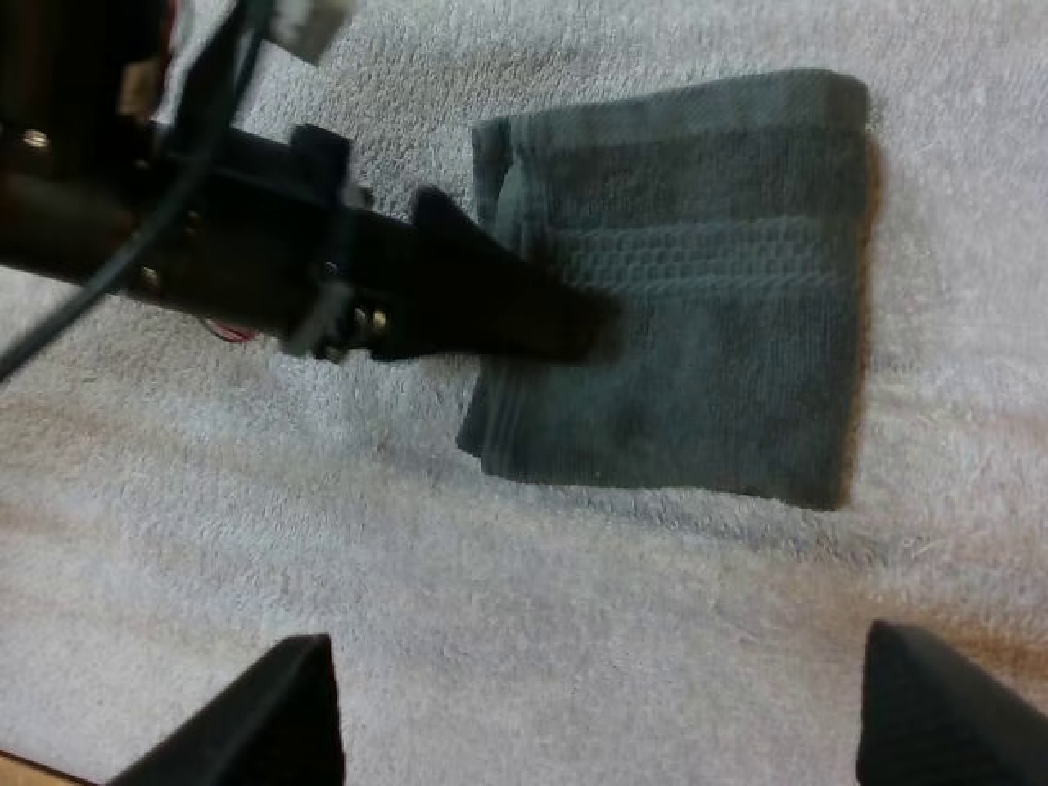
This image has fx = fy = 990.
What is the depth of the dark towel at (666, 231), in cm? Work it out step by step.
Real span ≈ 14.7 cm
Edge pixels: (654, 486), (673, 92)
Span in pixels = sqrt((673 - 654)^2 + (486 - 92)^2) = 394 px
Distance from the camera = focal length * real span / span in pixels = 990 * 14.7 / 394 = 36.9 cm
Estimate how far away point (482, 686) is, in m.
0.388
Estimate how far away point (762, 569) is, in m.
0.353
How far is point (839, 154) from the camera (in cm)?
35.2
